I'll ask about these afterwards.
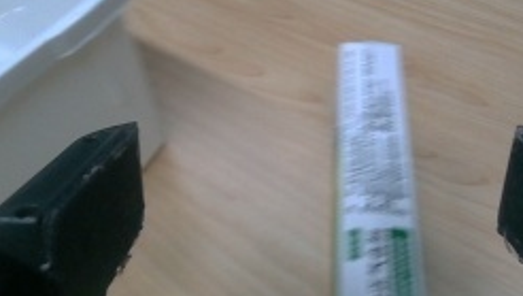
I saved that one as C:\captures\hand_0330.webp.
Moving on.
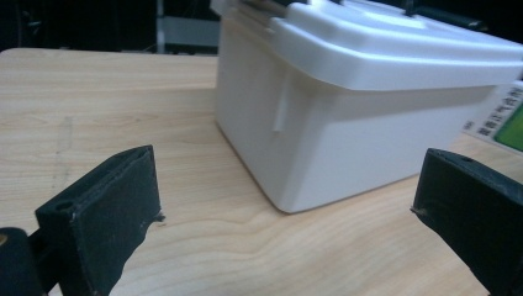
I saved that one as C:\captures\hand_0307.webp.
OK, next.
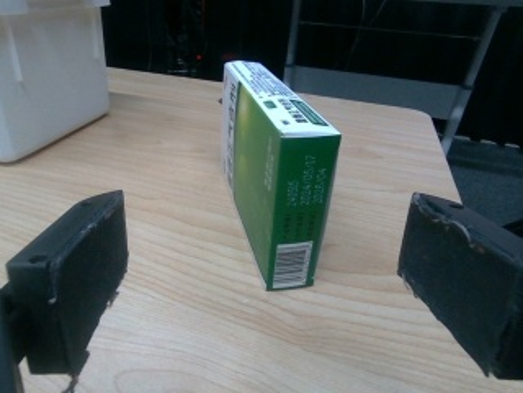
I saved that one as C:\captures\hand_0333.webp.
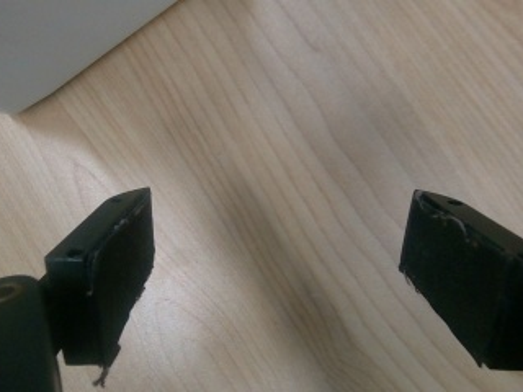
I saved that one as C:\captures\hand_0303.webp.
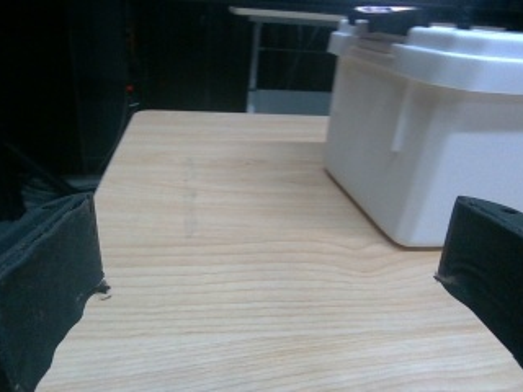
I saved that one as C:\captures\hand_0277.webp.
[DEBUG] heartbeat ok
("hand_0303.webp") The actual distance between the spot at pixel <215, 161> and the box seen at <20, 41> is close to 9 centimetres.
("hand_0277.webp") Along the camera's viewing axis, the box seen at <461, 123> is 22 centimetres out.
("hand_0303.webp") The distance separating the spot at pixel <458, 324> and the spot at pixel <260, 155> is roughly 11 centimetres.
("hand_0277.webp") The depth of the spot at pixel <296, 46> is 185 centimetres.
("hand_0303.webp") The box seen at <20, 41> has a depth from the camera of 13 centimetres.
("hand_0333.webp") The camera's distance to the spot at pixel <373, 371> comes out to 17 centimetres.
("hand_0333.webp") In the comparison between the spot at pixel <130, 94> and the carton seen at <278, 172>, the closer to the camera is the carton seen at <278, 172>.
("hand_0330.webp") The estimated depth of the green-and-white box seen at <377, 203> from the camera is 17 centimetres.
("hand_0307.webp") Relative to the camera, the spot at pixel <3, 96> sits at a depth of 27 centimetres.
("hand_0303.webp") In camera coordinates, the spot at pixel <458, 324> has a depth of 8 centimetres.
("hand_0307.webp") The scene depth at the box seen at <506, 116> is 39 centimetres.
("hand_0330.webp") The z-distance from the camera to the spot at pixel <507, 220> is 9 centimetres.
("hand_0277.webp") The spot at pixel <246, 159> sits 40 centimetres from the camera.
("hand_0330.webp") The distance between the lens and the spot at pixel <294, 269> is 25 centimetres.
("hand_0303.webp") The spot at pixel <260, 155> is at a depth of 17 centimetres.
